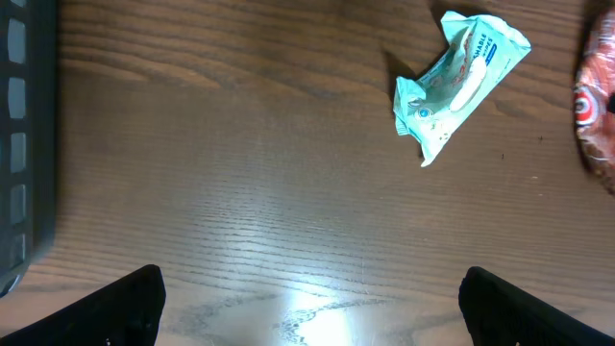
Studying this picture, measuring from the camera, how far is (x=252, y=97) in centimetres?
26.7

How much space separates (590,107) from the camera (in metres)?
0.278

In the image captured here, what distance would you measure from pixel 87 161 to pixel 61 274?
107mm

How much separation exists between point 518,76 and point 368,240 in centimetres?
19.8

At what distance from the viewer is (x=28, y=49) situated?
0.228 meters

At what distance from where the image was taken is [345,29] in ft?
0.863

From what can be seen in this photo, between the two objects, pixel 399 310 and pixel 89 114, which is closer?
pixel 89 114

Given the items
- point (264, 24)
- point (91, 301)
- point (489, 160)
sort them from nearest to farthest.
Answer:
point (91, 301) < point (264, 24) < point (489, 160)

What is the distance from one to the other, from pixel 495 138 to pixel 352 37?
0.157m

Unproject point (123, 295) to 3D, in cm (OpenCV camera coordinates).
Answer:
(-4.8, 3.1, 7.9)

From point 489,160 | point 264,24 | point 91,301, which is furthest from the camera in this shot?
point 489,160

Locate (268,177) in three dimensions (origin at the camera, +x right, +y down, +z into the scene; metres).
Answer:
(-0.037, 0.003, 0.276)

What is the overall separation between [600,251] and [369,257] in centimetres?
22.5

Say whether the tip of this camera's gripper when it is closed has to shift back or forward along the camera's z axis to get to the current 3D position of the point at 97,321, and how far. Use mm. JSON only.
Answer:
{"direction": "back", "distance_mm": 26}

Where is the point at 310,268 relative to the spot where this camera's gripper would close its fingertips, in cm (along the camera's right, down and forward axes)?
(0.2, 5.4, 19.3)

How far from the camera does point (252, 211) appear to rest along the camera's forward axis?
0.280m

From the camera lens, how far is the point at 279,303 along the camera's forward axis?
292 mm

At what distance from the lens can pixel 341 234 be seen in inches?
11.25

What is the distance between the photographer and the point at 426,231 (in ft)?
0.947

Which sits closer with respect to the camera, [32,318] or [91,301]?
[91,301]

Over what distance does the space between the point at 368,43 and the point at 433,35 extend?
0.057 metres

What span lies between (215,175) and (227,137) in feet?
0.113

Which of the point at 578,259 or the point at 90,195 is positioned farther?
the point at 578,259

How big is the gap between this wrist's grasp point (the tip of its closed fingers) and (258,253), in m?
0.199

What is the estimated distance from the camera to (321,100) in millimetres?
270

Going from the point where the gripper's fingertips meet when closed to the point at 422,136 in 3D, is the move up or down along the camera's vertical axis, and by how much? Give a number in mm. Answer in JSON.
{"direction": "up", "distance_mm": 63}

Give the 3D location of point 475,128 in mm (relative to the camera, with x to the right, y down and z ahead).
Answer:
(148, -41, 278)
